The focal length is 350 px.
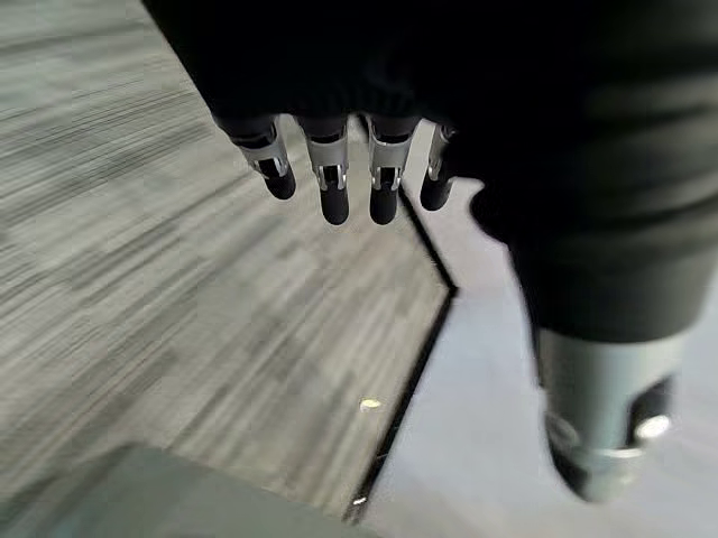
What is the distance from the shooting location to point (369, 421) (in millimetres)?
925

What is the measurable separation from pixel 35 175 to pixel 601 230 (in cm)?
69.4

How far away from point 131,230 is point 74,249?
82 mm

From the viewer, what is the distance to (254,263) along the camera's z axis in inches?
28.67

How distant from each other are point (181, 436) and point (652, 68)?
27.99 inches

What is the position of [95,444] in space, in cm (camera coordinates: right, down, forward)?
(-39.5, 22.7, 51.3)

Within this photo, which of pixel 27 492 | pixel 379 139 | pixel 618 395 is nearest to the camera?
pixel 618 395

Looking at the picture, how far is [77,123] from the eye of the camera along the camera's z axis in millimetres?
543

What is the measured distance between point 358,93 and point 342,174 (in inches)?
3.63

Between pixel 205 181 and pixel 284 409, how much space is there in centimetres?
48.7

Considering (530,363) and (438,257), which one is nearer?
(530,363)

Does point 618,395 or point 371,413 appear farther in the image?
point 371,413

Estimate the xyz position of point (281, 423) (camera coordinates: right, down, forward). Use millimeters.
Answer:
(-179, 282, 737)

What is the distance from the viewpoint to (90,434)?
510 mm

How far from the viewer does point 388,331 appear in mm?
1012

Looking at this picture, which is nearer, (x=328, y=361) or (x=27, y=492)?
(x=27, y=492)

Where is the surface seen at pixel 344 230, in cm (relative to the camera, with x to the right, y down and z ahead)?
(-5.7, -15.5, 92.5)

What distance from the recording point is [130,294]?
1.853ft

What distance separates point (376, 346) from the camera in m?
0.970

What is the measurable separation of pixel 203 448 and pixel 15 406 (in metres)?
0.269

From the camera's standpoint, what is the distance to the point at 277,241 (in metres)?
0.776

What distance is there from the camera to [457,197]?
3.741 ft

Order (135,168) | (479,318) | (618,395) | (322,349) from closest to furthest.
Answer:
(618,395) → (135,168) → (322,349) → (479,318)
